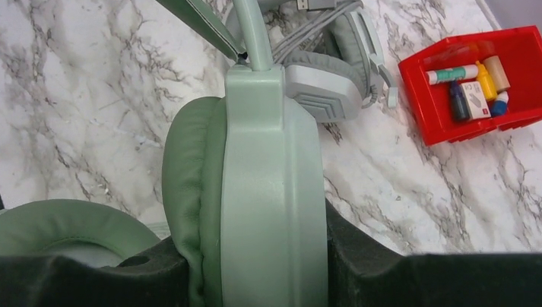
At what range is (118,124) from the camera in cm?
40.2

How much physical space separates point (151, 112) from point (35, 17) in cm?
19.0

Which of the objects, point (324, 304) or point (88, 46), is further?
point (88, 46)

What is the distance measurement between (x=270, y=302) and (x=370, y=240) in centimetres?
3.1

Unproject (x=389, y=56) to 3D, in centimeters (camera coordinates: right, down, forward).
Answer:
(17.2, -14.0, 46.8)

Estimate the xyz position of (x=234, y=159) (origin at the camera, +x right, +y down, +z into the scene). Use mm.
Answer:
(-9, 1, 85)

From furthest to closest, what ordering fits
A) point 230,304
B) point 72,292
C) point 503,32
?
point 503,32 → point 230,304 → point 72,292

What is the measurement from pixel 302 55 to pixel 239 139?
0.923 ft

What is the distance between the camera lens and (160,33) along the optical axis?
435mm

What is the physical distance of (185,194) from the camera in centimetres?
8.7

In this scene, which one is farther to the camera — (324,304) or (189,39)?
(189,39)

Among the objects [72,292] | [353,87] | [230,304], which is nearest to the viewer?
[72,292]

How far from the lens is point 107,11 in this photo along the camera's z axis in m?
0.435

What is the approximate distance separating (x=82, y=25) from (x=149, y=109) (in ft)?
0.466

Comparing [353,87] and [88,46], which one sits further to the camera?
[88,46]

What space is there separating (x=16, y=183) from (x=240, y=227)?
0.403 metres

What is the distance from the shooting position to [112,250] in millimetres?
163

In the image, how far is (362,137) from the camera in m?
0.433

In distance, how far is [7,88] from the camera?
0.398m

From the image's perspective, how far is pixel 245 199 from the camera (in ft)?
0.263

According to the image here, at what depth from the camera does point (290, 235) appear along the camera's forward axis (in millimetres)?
78

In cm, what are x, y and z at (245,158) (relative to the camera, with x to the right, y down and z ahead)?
(-0.6, 0.1, 8.4)

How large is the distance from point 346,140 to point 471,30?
28.8 centimetres
